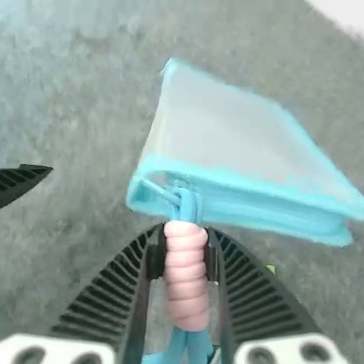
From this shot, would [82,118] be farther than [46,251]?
Yes

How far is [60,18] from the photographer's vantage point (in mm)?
372

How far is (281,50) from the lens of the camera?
14.97 inches

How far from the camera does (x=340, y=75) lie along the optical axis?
0.372 metres

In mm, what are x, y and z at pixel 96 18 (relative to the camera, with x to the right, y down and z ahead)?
(-91, -176, 377)

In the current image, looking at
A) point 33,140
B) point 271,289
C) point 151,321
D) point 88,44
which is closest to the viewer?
point 271,289

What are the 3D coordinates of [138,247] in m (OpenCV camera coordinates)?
(-0.015, 0.022, 0.119)

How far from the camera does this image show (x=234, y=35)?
38.3 cm

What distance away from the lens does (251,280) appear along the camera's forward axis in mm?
101

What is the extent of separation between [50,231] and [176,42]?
233 millimetres

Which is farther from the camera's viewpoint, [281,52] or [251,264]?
[281,52]

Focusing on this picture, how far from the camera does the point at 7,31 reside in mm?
360

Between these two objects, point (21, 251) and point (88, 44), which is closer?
point (21, 251)

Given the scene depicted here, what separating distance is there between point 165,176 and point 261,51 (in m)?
0.284

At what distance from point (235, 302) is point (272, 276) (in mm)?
16

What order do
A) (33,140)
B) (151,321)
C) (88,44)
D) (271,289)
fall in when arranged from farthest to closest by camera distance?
1. (88,44)
2. (33,140)
3. (151,321)
4. (271,289)

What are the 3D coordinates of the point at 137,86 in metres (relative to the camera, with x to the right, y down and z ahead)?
(-0.044, -0.095, 0.347)

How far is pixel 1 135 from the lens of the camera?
31.6cm

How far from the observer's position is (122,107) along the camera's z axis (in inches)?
13.24

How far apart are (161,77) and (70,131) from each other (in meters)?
0.106

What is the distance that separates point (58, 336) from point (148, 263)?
0.132 feet

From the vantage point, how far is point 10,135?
0.317m

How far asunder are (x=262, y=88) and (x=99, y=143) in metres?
0.176
